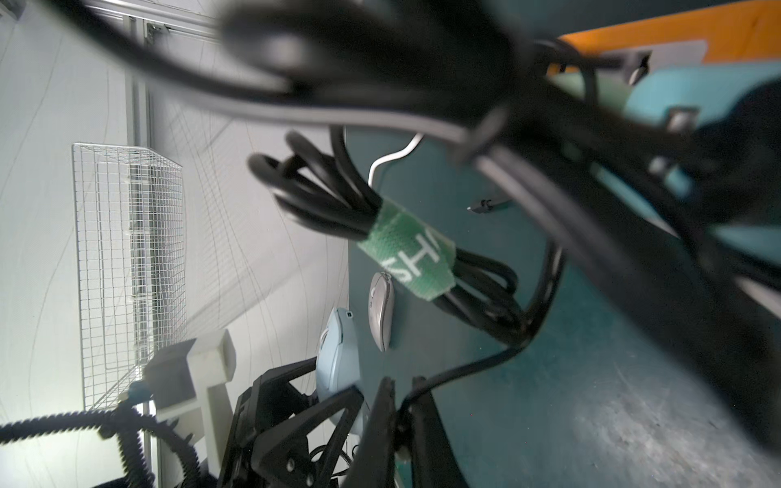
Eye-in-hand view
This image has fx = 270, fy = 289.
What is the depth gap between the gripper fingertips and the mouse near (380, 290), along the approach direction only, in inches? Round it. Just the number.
10
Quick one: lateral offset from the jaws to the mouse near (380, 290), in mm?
26 to the left
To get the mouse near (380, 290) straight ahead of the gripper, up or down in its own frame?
down
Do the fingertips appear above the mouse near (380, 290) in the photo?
no
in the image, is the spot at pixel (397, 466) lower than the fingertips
yes
